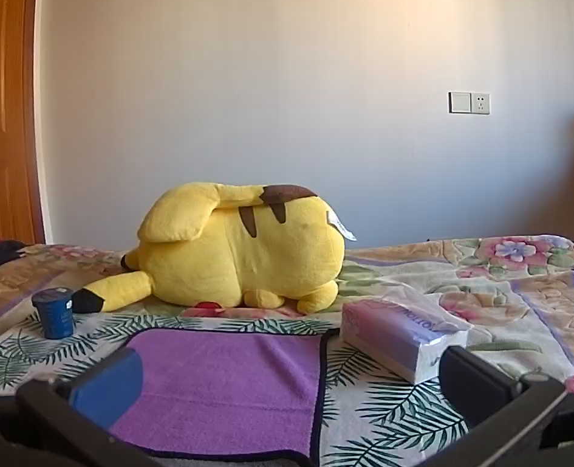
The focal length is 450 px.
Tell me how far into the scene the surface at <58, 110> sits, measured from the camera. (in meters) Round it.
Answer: About 1.84 m.
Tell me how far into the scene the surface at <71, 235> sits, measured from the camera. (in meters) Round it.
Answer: About 1.98 m.
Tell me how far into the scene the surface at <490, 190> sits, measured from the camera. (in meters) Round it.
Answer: About 1.68 m.
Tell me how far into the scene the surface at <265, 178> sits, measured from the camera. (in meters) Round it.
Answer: About 1.80 m.
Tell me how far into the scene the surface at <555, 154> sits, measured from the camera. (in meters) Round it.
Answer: About 1.60 m.
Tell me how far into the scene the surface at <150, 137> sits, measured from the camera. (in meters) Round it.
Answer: About 1.82 m.
